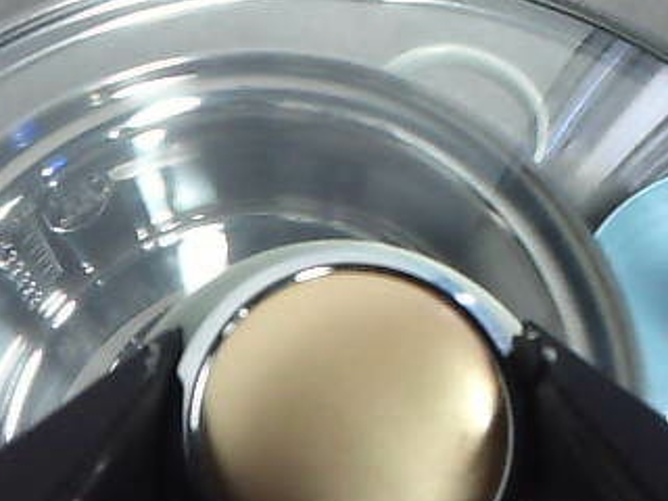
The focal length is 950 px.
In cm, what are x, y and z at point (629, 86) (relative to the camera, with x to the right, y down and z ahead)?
(6.8, -3.8, 21.4)

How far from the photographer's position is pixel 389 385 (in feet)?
0.35

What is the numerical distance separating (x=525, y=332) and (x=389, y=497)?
0.04 metres

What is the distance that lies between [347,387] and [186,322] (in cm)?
2.8

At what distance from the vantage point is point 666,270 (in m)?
0.45

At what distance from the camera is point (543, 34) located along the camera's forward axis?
214 mm

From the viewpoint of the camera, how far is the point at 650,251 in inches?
17.96

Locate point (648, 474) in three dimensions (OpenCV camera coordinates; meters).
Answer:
(0.029, 0.021, 0.090)

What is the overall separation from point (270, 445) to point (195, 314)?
0.085 ft

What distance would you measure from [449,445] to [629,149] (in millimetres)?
144

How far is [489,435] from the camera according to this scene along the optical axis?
0.11m

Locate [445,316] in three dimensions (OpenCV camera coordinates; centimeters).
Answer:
(1.3, 0.8, 11.2)

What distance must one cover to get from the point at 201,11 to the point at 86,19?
2.4 centimetres

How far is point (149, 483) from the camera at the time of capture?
0.11m

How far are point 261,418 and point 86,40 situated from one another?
119 mm

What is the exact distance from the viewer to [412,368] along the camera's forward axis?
10.9cm

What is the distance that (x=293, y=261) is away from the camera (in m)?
0.12

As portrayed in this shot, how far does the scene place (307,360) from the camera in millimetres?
109
